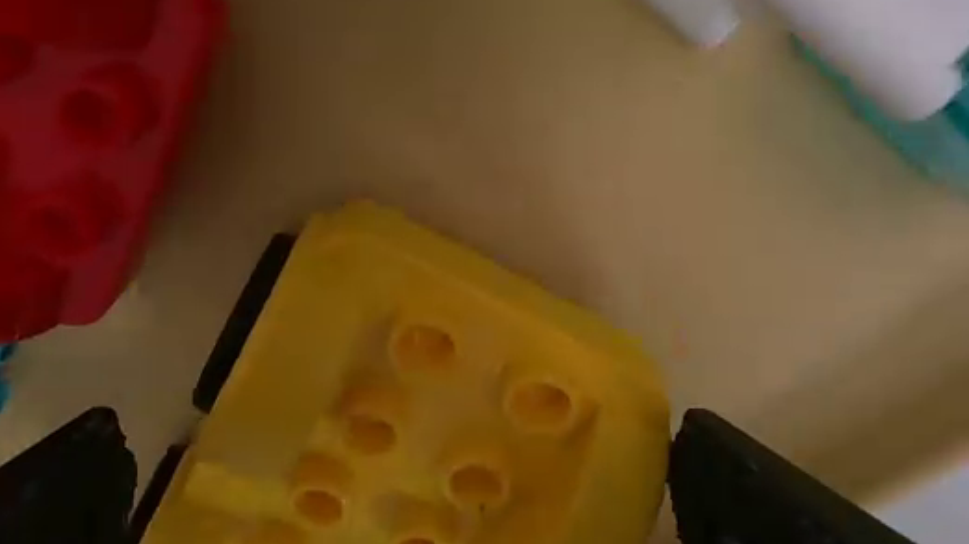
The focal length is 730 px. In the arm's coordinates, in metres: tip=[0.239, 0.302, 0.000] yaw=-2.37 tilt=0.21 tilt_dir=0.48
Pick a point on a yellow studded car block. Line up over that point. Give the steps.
Yellow studded car block: at (396, 448)
Where the gripper would land: (394, 450)
Gap right in the image ≈ 0.001 m
Gap up in the image ≈ 0.002 m
Image right, in the arm's axes = (cos(yaw), sin(yaw)) = (cos(-2.37), sin(-2.37)) = (-0.717, -0.697)
Image up, in the arm's axes = (-sin(yaw), cos(yaw)) = (0.697, -0.717)
Move = gap right × image right + gap up × image up = 0.001 × (-0.717, -0.697) + 0.002 × (0.697, -0.717) = (0.001, -0.002) m
Target = tip + move = (0.239, 0.302) + (0.001, -0.002) = (0.240, 0.300) m
Length of the move = √(0.001² + (-0.002)²) = 0.002 m
Lined up to begin with (within 0.02 m)? 0.002 < 0.02, so yes
